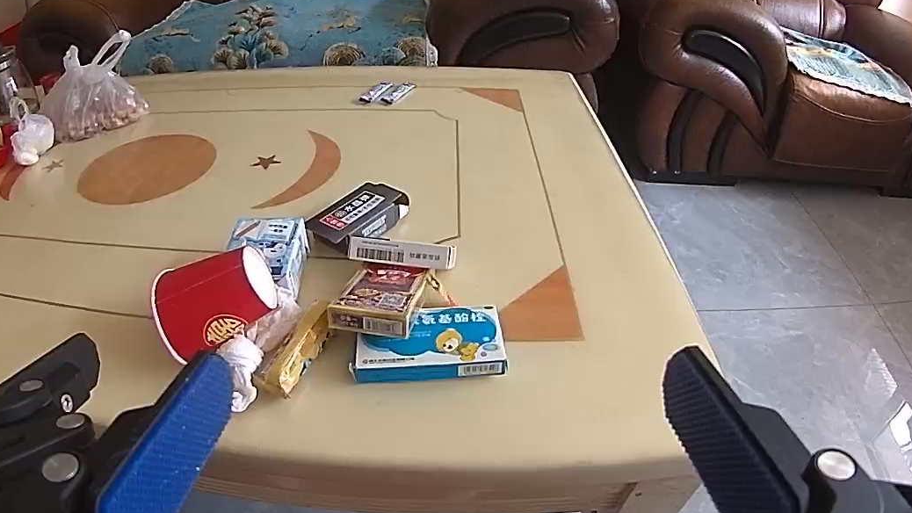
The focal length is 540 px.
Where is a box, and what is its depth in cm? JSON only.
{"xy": [450, 339], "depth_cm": 39.7}
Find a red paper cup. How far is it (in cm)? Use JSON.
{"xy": [211, 299], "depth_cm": 36.3}
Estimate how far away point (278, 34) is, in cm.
137.7
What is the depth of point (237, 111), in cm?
81.2
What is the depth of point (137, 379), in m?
0.370
